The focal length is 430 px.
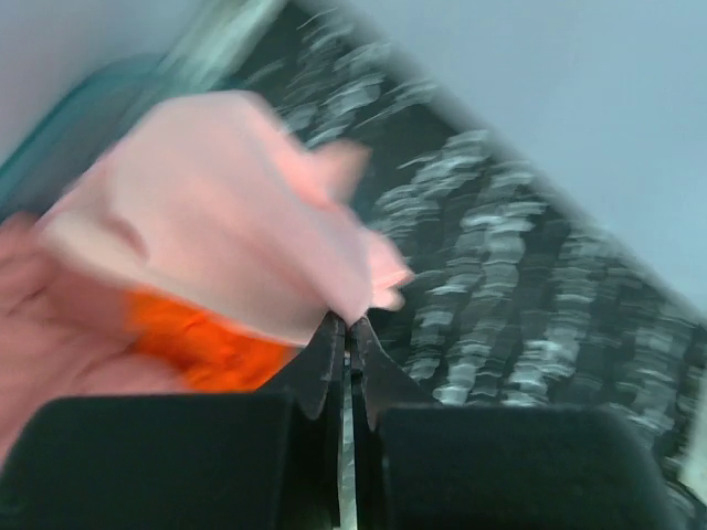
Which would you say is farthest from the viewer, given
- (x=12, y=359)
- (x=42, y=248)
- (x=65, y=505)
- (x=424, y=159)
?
(x=424, y=159)

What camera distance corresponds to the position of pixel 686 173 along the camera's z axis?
17.64 inches

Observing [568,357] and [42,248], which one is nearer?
[42,248]

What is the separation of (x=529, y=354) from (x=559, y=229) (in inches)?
7.17

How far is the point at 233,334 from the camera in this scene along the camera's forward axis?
364 millimetres

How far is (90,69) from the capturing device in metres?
0.323

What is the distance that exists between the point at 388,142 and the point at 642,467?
0.504m

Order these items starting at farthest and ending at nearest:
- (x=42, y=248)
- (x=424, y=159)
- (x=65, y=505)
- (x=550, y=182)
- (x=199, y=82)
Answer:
(x=550, y=182)
(x=424, y=159)
(x=199, y=82)
(x=42, y=248)
(x=65, y=505)

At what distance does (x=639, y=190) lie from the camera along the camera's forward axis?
0.504m

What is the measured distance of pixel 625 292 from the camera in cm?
64.4

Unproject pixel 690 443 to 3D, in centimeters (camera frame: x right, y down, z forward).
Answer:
(53.2, 27.6, 67.5)

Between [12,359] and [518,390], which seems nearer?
[12,359]

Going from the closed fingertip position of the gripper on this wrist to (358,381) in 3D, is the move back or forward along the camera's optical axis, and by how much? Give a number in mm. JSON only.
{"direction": "back", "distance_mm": 61}

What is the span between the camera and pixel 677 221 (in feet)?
1.710

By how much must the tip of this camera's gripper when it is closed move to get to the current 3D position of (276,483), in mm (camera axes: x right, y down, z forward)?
(-4, -3, -117)

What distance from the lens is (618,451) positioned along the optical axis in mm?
31

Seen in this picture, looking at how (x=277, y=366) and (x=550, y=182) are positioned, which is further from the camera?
(x=550, y=182)

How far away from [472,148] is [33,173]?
1.518 ft

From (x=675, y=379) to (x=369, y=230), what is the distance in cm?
56.7

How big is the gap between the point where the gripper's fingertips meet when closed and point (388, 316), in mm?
345

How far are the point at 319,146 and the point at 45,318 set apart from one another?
30.2 cm

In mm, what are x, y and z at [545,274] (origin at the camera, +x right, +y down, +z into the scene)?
(259, 7, 584)

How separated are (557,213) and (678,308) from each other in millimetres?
291

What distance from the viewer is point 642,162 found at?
1.524ft

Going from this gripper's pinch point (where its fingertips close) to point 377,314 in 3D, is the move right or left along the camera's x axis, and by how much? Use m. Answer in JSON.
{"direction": "right", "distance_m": 0.027}

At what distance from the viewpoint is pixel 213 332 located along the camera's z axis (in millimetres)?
359

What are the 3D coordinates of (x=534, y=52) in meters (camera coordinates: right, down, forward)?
(0.170, -0.206, 0.405)
